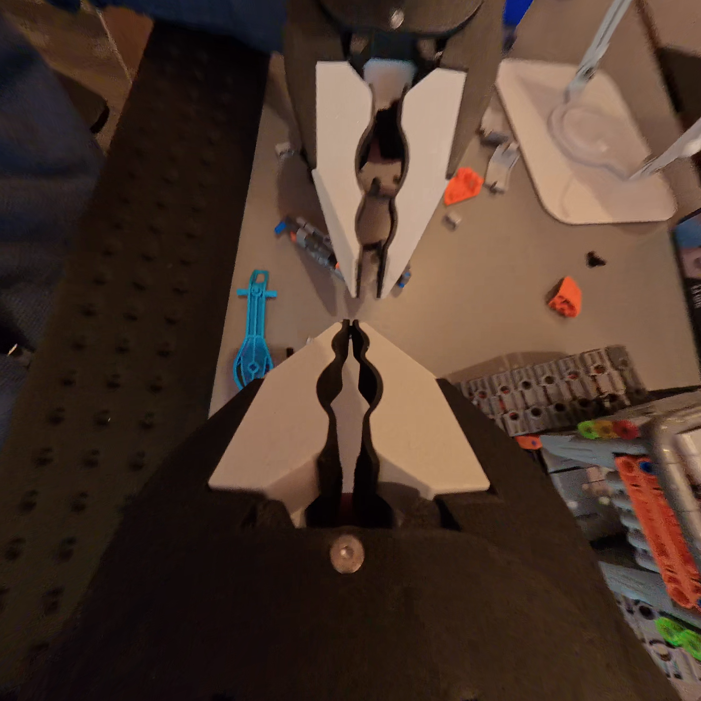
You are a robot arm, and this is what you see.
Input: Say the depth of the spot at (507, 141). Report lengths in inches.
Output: 12.4in
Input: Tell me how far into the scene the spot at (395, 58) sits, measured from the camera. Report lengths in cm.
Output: 13.7cm
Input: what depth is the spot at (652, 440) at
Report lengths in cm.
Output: 11.2cm
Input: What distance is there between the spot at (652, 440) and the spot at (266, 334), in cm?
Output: 21.0cm
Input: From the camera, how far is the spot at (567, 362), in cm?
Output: 16.8cm
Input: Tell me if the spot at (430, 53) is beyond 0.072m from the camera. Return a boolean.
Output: true
